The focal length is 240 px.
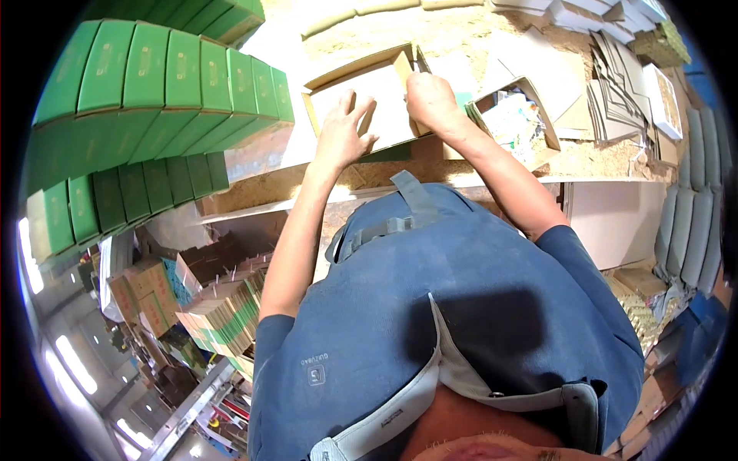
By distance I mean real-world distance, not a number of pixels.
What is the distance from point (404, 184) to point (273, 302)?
0.884 feet

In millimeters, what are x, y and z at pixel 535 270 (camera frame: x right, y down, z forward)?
(135, 37, 169)

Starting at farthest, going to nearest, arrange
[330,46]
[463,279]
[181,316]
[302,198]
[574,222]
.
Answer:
[574,222] > [181,316] > [330,46] > [302,198] > [463,279]

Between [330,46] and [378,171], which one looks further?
[378,171]

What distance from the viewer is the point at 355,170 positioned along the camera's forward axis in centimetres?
79.0

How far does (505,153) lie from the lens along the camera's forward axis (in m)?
0.311

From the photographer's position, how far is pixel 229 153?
2.310 feet

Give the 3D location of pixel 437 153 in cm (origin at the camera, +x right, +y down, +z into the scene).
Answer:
(18.0, -22.7, 68.5)

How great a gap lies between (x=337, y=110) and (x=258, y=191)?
63.6cm

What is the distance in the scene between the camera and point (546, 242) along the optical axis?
27.2 centimetres

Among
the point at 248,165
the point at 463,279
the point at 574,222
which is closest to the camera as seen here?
the point at 463,279

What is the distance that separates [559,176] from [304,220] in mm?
731

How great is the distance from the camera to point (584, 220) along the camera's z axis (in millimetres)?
994

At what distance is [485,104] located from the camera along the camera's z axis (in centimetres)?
51.4

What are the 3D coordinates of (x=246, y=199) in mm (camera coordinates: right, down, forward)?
(-562, -118, 879)

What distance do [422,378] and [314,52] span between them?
78.9 centimetres

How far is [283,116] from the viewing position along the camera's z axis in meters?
0.580

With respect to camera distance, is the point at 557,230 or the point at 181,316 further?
the point at 181,316

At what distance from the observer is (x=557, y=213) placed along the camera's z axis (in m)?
0.289

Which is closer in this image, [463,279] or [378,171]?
[463,279]

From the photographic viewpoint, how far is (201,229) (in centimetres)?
174.1

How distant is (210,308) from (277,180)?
0.663 meters

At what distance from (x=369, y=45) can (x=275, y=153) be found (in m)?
0.445
